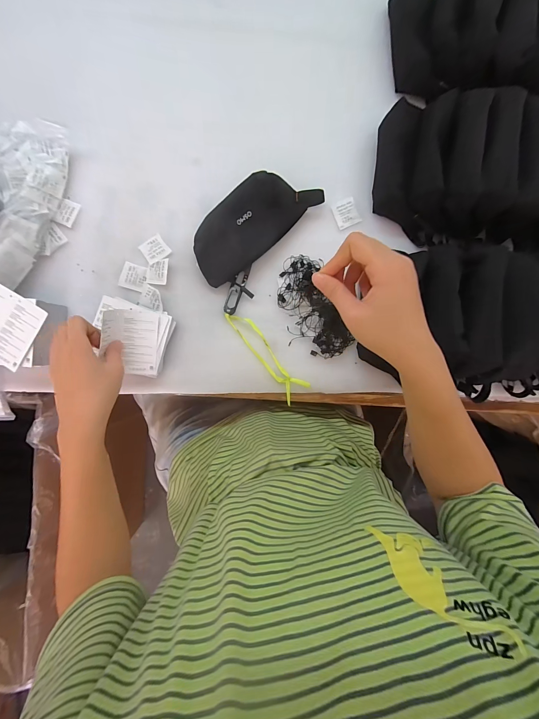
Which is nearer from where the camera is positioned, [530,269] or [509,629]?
[509,629]

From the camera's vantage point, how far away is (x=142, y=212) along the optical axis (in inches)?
17.21

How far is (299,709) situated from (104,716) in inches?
4.95

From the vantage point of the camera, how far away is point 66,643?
0.24 metres

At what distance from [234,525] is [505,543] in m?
0.23

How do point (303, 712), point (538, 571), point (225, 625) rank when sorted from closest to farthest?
1. point (303, 712)
2. point (225, 625)
3. point (538, 571)

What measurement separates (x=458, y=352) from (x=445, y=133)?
12.30 inches

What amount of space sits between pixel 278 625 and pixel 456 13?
2.571ft

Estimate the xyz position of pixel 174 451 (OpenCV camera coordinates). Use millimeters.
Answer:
(-167, 162, 489)

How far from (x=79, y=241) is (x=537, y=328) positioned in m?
0.66

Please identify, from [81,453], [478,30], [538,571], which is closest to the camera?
[538,571]

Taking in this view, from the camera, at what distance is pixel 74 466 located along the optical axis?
0.974 feet

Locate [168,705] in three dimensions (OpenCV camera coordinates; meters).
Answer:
(-0.059, 0.204, 0.164)

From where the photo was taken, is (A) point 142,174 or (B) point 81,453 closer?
(B) point 81,453

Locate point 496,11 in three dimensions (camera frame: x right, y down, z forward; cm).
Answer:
(32.0, -49.0, 39.2)

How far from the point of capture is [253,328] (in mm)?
426

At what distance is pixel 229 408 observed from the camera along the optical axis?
521 mm

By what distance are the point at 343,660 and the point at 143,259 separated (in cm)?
49.5

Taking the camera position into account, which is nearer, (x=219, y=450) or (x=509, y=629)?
(x=509, y=629)

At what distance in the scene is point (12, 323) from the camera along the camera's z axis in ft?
1.20

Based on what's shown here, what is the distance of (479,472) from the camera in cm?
28.8

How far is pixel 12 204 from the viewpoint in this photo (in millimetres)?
400

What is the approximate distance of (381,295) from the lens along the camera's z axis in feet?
0.73
